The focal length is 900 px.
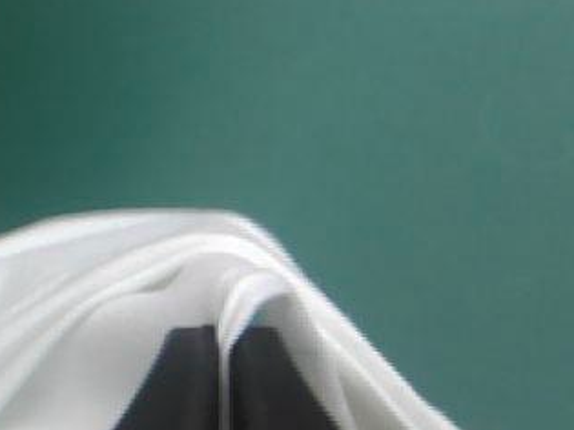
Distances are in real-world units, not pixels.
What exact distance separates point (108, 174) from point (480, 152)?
0.224 meters

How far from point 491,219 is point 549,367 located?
0.088 metres

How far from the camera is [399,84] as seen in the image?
57.1 cm

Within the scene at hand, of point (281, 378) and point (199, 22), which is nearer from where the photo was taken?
point (281, 378)

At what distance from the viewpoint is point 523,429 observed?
0.484 metres

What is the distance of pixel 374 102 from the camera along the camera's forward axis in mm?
564

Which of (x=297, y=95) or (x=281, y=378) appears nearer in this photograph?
(x=281, y=378)

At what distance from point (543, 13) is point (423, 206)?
16.6 cm

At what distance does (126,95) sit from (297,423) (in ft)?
1.596

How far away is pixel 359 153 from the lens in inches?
21.60

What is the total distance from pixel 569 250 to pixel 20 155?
0.325 metres

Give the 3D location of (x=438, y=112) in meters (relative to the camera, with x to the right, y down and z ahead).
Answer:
(0.093, -0.064, 0.563)

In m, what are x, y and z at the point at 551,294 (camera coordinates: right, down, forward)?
(0.144, 0.043, 0.516)

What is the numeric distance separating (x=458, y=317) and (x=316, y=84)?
16.8cm

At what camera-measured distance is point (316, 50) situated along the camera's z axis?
0.580 meters

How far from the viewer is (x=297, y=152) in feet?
1.796

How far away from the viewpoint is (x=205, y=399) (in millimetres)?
99

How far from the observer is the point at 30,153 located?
539 millimetres

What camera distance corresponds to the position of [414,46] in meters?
0.584

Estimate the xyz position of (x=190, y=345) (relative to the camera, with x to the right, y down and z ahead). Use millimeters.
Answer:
(-12, 16, 111)

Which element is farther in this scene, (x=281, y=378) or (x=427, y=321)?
(x=427, y=321)
